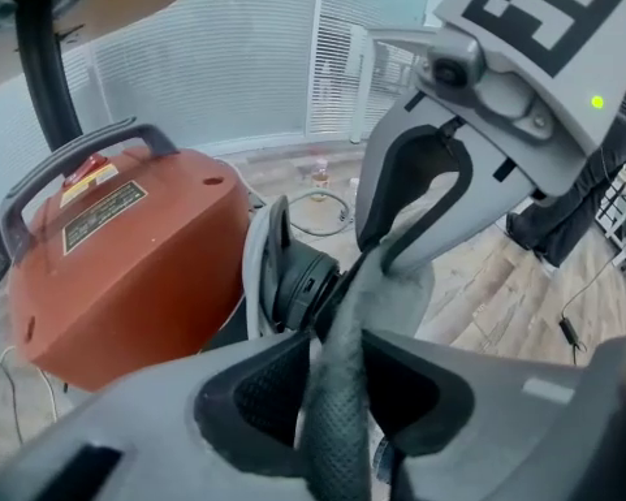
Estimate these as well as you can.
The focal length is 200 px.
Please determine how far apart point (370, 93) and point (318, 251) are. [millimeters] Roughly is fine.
1414 mm.
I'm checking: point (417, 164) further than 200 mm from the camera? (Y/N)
N.
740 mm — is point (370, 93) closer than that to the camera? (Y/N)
N.
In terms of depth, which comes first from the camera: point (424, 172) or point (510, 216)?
Point (424, 172).
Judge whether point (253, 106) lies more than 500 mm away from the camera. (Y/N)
Y.
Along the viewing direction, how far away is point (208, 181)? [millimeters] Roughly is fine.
106 mm.
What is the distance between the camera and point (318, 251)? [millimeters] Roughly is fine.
136 mm.
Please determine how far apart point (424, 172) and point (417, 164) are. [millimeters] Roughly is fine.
14 mm.
